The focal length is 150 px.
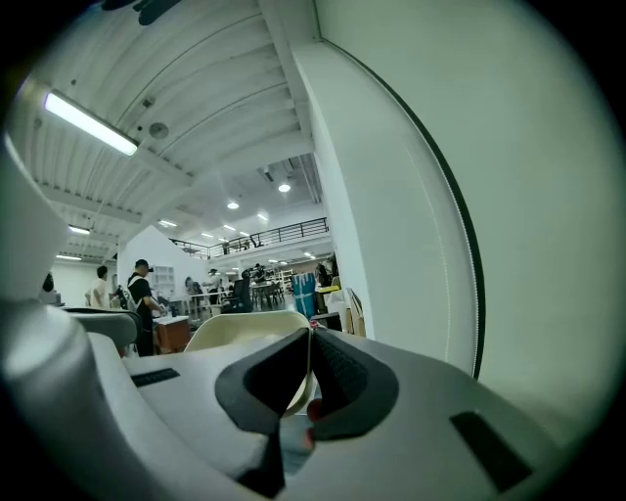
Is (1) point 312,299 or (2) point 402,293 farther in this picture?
(1) point 312,299

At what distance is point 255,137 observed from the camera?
1549 millimetres

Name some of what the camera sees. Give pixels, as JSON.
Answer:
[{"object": "cream dish", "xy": [245, 327]}]

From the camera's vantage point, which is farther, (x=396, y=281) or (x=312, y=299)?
(x=312, y=299)

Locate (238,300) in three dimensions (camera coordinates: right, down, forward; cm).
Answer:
(-141.0, 93.0, 253.3)

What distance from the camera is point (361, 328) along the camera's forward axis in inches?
13.24

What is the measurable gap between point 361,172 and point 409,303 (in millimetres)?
258

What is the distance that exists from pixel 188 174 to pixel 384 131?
8.936 ft

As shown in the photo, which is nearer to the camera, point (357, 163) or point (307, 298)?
point (357, 163)

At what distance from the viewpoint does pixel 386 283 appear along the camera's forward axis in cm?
22.8

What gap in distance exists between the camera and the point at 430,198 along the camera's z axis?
0.758 feet

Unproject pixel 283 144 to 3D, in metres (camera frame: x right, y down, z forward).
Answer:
(-0.380, -1.397, 1.631)

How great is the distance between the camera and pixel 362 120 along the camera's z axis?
0.275m

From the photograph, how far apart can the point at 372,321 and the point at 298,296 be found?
2787mm

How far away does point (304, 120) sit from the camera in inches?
53.30

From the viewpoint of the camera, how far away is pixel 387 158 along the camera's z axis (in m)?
0.254

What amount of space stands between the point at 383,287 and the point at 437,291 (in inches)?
4.21

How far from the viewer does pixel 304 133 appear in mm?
1530
